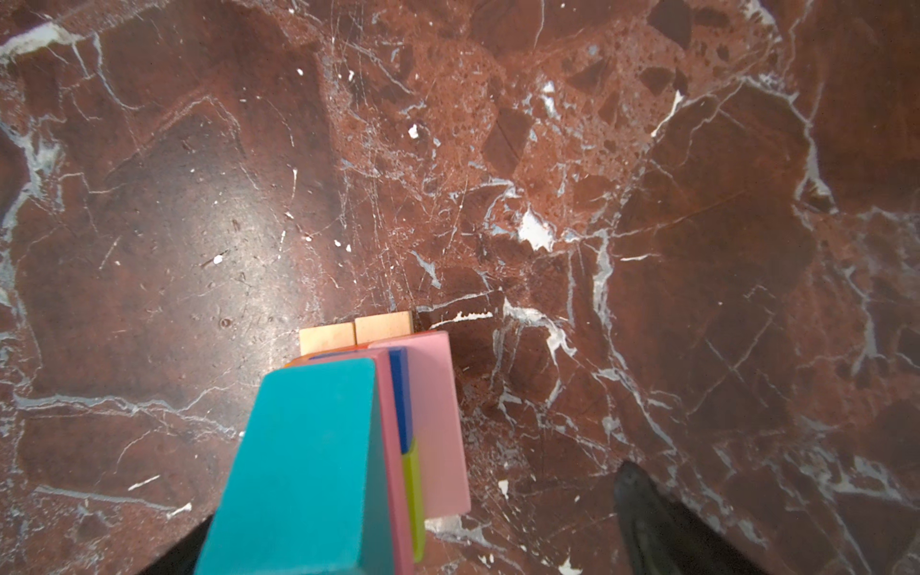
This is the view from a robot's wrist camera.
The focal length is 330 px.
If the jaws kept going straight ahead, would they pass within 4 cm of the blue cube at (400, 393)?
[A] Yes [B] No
A
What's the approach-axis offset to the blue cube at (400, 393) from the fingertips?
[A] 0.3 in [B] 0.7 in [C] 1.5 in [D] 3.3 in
B
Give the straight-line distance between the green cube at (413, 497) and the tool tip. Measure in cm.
1.6 cm
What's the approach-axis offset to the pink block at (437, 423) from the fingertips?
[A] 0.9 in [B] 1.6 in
A
